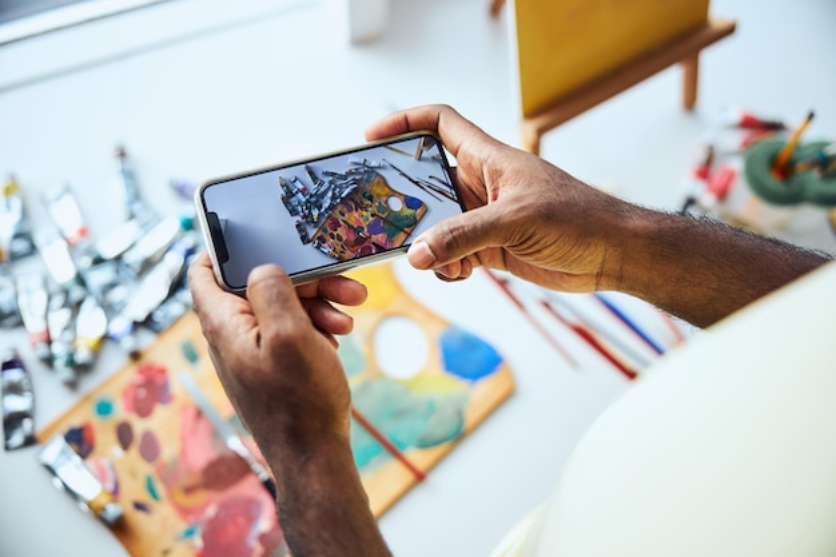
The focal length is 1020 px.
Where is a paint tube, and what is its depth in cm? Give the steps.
Pixel: (62, 337)
Edge pixels: (58, 291), (67, 385)
Size in pixels = √((67 − 58)² + (385 − 291)²) = 94 px
Actual size ≈ 7.0 cm
Depth = focal length × actual size ÷ size in pixels = 1020 × 7.0 ÷ 94 = 76.0 cm
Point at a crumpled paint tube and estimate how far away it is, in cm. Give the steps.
Pixel: (150, 293)
Edge pixels: (116, 339), (190, 239)
Size in pixels = √((190 − 116)² + (339 − 239)²) = 124 px
Actual size ≈ 9.5 cm
Depth = focal length × actual size ÷ size in pixels = 1020 × 9.5 ÷ 124 = 78.1 cm
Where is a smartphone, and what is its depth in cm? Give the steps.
Pixel: (326, 210)
Edge pixels: (206, 239), (454, 180)
Size in pixels = √((454 − 206)² + (239 − 180)²) = 255 px
Actual size ≈ 15.4 cm
Depth = focal length × actual size ÷ size in pixels = 1020 × 15.4 ÷ 255 = 61.6 cm
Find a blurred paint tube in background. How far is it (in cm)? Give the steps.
Pixel: (79, 480)
Edge pixels: (46, 444), (116, 522)
Size in pixels = √((116 − 46)² + (522 − 444)²) = 105 px
Actual size ≈ 7.3 cm
Depth = focal length × actual size ÷ size in pixels = 1020 × 7.3 ÷ 105 = 70.9 cm
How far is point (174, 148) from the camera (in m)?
0.868
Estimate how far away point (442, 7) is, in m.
0.990
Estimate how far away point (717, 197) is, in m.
0.875
